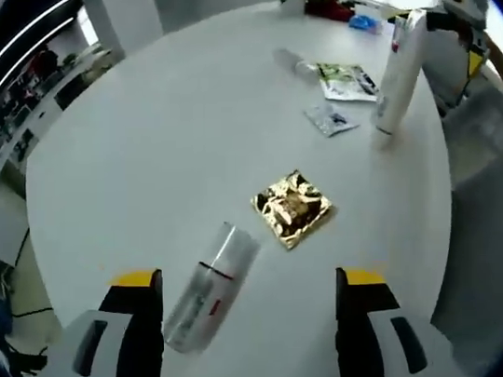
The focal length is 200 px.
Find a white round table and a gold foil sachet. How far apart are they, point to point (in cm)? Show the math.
White round table: pixel (158, 143), depth ~ 27.1 cm
Gold foil sachet: pixel (292, 207), depth ~ 18.9 cm
Offset across the image ~ 19.3 cm
Depth offset = 27.1 - 18.9 = 8.2 cm
Total distance = sqrt(offset across the image**2 + depth offset**2) = sqrt(19.3**2 + 8.2**2) = 21.0 cm
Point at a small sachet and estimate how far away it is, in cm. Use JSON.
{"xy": [331, 118], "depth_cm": 24.3}
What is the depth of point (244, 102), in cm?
29.0
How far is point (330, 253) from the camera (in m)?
0.161
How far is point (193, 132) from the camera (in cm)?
27.0
